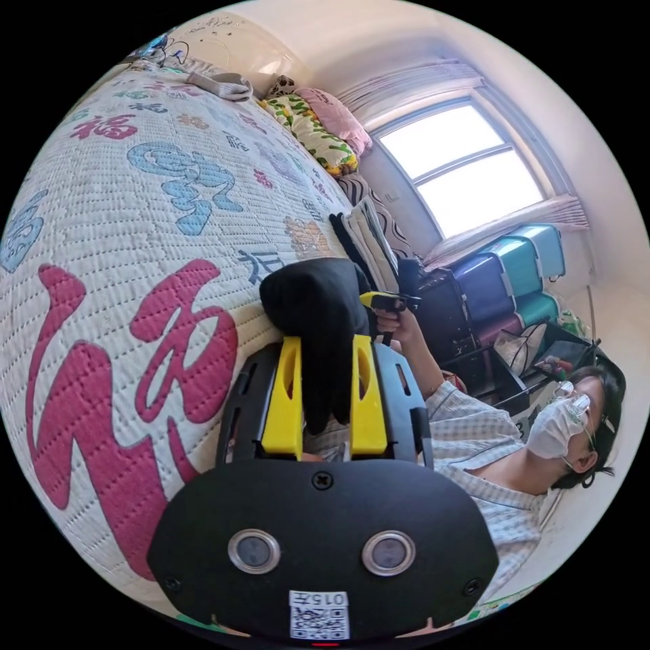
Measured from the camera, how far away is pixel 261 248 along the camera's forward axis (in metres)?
0.194

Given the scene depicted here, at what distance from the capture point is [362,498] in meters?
0.039

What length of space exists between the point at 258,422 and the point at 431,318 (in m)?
1.249

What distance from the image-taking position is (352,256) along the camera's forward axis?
499mm

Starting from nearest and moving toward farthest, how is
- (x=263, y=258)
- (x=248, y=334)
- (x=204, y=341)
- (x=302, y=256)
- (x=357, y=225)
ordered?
1. (x=204, y=341)
2. (x=248, y=334)
3. (x=263, y=258)
4. (x=302, y=256)
5. (x=357, y=225)

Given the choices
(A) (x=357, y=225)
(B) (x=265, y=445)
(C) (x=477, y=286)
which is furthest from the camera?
(C) (x=477, y=286)

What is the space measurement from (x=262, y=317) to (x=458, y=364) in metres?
1.284

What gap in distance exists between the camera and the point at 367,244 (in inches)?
19.54

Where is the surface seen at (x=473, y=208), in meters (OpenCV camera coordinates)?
(1.405, -1.180, 1.266)

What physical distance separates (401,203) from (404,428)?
6.131 ft

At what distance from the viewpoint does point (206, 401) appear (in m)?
0.082

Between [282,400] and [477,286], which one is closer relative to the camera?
[282,400]

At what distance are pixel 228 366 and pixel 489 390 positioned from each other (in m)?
1.523

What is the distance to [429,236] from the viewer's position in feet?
4.626

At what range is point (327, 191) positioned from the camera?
644 millimetres

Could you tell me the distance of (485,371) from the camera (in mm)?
984

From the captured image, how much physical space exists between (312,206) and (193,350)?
1.498 feet

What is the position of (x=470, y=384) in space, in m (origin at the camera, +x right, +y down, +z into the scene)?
(0.963, 0.361, 1.042)

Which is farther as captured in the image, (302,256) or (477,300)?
(477,300)

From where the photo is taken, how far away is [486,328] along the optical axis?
999mm

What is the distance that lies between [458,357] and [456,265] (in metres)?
0.691

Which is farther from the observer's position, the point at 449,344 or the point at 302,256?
the point at 449,344

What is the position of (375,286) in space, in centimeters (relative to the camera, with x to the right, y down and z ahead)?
(13.8, -12.7, 53.0)
